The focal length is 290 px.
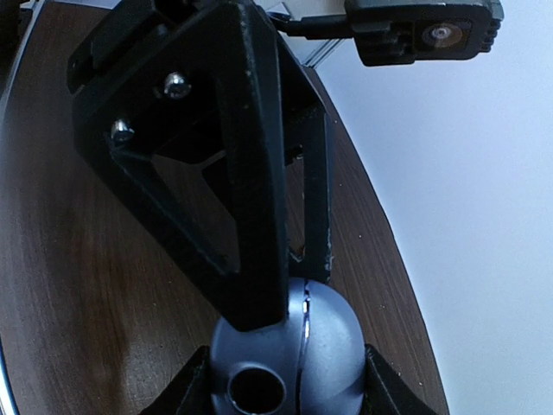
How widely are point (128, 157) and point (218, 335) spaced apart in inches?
2.34

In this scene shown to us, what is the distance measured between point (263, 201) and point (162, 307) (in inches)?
10.34

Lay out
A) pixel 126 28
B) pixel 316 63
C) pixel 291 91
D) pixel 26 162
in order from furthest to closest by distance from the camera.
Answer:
pixel 316 63
pixel 26 162
pixel 291 91
pixel 126 28

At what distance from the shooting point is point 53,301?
20.7cm

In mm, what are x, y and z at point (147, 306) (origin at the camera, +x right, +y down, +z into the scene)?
(-136, 103, 267)

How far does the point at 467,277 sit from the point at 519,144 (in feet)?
0.989

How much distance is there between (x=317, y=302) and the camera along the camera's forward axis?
78 mm

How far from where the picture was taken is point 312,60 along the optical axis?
0.804m

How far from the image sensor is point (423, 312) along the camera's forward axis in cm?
60.3

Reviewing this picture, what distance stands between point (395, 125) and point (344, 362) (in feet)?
2.227

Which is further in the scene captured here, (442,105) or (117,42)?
(442,105)

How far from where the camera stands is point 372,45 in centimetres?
9.3

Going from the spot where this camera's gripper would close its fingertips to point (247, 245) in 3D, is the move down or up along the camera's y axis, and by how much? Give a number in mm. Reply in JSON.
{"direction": "up", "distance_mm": 45}

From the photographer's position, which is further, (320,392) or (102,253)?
(102,253)

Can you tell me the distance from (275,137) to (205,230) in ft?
0.983

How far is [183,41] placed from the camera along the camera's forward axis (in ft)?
0.204

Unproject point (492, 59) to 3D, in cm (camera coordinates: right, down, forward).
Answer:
(46.0, -31.7, 46.4)

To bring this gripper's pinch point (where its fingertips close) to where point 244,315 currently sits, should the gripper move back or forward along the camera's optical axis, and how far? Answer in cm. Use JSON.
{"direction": "back", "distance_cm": 1.8}

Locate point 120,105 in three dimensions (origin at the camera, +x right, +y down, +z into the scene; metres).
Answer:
(-0.044, -0.028, 0.070)

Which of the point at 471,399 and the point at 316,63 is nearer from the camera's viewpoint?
the point at 471,399

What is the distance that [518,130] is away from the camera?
0.447 metres

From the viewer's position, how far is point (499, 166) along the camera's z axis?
0.482m

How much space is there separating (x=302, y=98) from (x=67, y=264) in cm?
26.5

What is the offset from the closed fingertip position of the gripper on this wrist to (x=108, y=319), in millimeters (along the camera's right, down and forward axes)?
(-168, 55, 143)

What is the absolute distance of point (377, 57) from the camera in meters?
0.101

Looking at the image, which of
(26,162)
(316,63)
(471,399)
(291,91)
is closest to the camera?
(291,91)

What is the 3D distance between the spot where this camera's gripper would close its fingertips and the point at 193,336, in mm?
230
